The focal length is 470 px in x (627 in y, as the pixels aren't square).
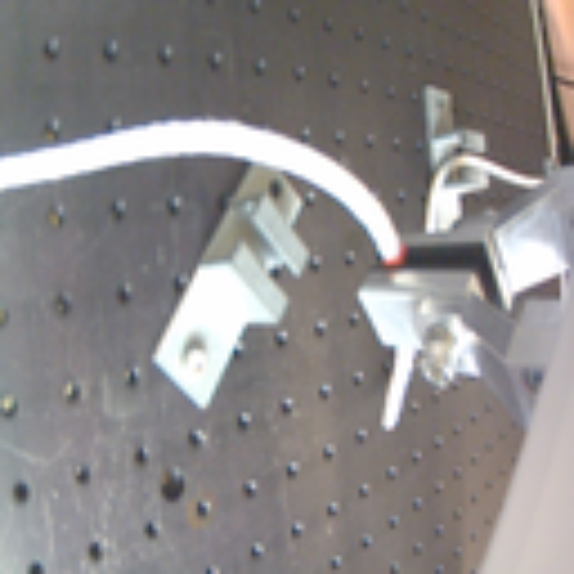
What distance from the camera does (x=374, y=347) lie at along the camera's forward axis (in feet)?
0.878

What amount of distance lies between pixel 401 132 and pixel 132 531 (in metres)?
0.232

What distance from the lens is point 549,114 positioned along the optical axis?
0.461 metres

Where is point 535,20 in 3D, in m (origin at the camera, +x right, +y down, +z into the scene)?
(0.289, -0.228, 0.458)

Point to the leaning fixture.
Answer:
(235, 280)

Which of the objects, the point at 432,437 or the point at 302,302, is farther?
the point at 432,437

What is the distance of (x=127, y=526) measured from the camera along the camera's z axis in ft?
0.581

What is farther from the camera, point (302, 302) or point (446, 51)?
point (446, 51)

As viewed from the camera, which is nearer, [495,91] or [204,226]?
[204,226]

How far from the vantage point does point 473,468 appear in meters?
0.337

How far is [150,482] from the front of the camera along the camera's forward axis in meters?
0.184

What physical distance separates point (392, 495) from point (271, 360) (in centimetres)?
11.5

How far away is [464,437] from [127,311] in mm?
258

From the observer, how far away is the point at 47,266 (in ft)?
0.529

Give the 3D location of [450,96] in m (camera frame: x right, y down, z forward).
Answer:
(0.126, -0.107, 0.327)

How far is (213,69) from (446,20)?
0.714ft

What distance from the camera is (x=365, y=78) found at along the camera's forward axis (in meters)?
0.270

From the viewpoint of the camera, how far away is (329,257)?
24.7 centimetres

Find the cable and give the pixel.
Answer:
(181, 141)
